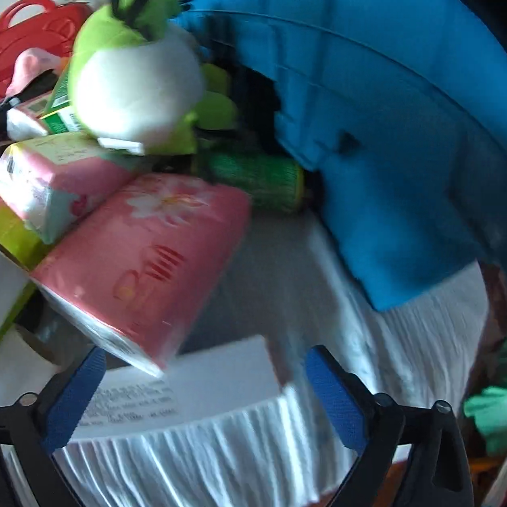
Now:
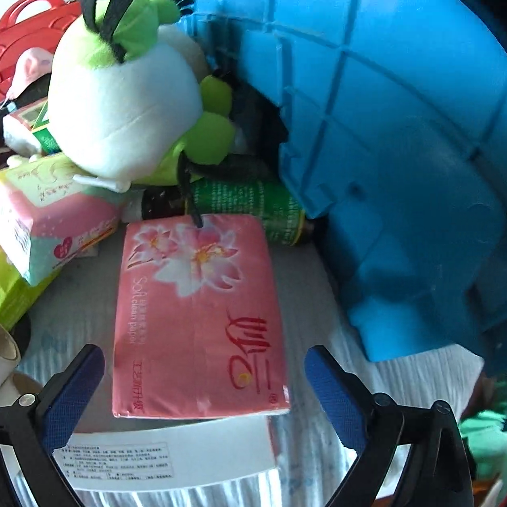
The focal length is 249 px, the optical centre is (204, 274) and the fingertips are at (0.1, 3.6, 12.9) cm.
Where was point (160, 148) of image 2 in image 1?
[175, 116]
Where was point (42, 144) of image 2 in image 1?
[51, 129]
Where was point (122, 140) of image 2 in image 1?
[142, 108]
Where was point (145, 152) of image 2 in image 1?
[162, 119]
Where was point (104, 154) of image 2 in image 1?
[125, 120]
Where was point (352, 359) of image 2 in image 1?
[361, 309]
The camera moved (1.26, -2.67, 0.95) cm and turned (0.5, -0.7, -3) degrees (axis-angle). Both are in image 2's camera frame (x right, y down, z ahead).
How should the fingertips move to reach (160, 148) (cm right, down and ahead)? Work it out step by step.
In image 1: (175, 116)
Lens distortion: too large to triangulate
Estimated depth ~ 14.7 cm
Right of the camera ~ -2.9 cm
Down from the camera ~ -8.3 cm
From the fingertips = (right, down, depth) - fingertips = (-2.9, -8.3, 14.7) - (0.1, 3.6, 12.9) = (-3.0, -11.9, 1.8) cm
Between the fingers? no
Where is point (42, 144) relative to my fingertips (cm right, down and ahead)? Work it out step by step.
In image 1: (51, 129)
Lens distortion: too large to triangulate
Estimated depth ~ 19.0 cm
Right of the camera ~ -16.8 cm
Down from the camera ~ -13.4 cm
From the fingertips = (right, down, depth) - fingertips = (-16.8, -13.4, 19.0) - (0.1, 3.6, 12.9) = (-16.9, -17.0, 6.1) cm
Between the fingers? no
